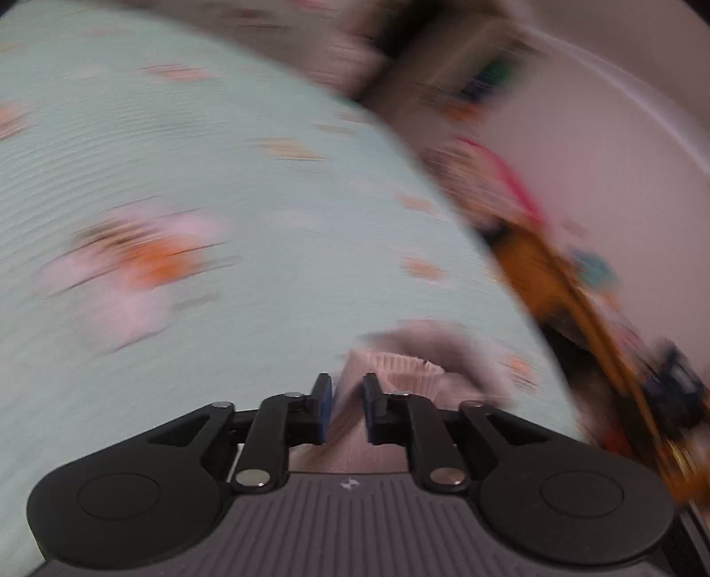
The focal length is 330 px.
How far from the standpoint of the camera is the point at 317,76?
2.001 m

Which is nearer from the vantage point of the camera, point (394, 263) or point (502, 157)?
point (394, 263)

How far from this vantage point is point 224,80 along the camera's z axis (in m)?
0.675

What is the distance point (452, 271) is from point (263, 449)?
78.2cm

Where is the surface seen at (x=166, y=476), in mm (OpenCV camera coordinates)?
(-38, 37, 55)

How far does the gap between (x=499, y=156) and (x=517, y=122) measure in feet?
1.151

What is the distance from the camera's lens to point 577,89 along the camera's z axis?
173.7cm

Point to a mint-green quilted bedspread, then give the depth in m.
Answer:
[275, 187], 0.495 m

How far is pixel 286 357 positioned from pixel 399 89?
3282 mm

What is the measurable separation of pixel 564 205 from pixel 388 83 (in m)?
2.291

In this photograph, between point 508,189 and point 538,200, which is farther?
point 538,200

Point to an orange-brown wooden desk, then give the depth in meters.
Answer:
(564, 284), 1.412 meters

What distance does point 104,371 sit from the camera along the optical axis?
0.183m

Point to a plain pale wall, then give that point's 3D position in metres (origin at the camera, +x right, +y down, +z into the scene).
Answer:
(590, 147), at (1.746, -1.107, 1.713)

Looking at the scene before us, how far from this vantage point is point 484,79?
2.278 meters

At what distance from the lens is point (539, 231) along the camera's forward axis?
1.525 m

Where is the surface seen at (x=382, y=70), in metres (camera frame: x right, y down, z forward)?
(0.440, -3.023, 3.573)

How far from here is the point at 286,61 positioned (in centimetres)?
182.3

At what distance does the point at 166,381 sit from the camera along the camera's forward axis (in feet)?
0.704

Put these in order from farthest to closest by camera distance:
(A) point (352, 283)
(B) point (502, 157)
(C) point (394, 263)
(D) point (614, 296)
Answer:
(B) point (502, 157) → (D) point (614, 296) → (C) point (394, 263) → (A) point (352, 283)
